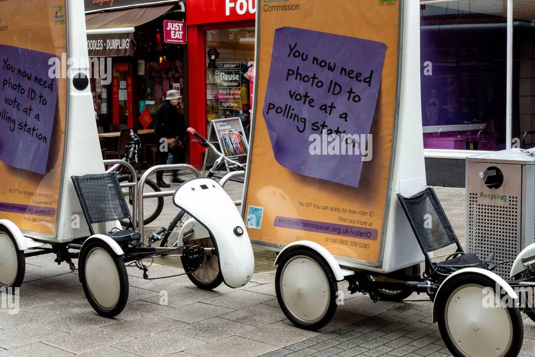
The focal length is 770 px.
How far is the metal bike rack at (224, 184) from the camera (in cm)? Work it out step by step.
Opposite edges: (237, 171), (237, 206)
Actual size: about 36.5 cm
Apparent size = 206 - 171 = 35 px
Distance = focal length * actual size / apparent size = 770 * 36.5 / 35 = 803.0 cm
